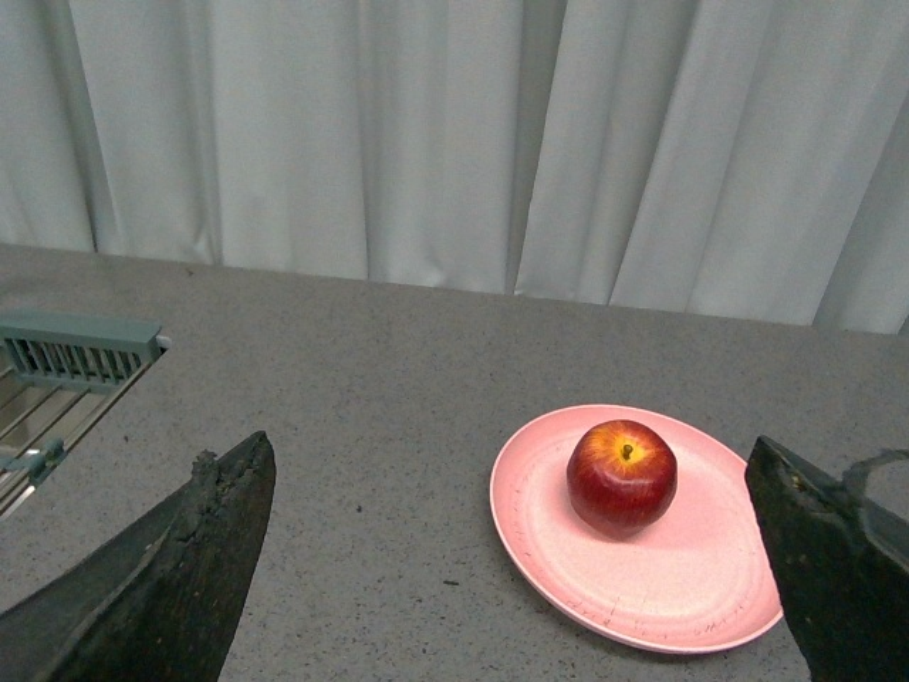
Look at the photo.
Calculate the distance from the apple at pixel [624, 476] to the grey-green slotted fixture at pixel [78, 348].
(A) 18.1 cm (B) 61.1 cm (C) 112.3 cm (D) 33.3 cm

B

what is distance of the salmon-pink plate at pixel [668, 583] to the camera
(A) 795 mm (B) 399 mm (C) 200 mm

B

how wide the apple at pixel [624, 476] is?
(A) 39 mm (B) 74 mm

B

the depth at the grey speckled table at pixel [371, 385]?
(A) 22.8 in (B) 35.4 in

A

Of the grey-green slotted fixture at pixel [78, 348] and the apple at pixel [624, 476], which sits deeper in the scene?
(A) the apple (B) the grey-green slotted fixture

B

